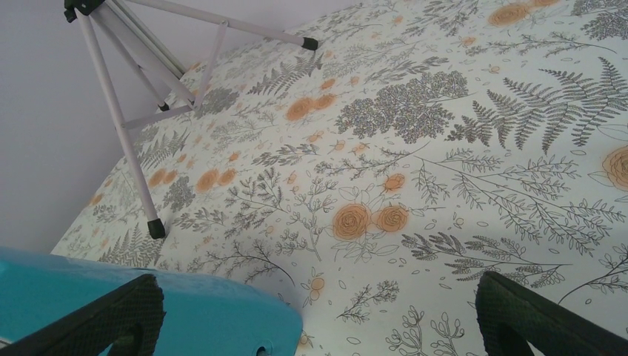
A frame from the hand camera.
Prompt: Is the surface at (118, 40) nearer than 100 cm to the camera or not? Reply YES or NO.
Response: YES.

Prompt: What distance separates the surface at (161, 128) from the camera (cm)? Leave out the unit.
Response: 68.7

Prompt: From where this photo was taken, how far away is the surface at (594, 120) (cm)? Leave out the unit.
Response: 24.7

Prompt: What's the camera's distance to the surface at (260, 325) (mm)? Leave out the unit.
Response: 238

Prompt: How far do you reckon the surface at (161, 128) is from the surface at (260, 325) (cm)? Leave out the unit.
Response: 58.0

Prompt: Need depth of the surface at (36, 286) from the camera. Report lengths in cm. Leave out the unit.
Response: 14.7

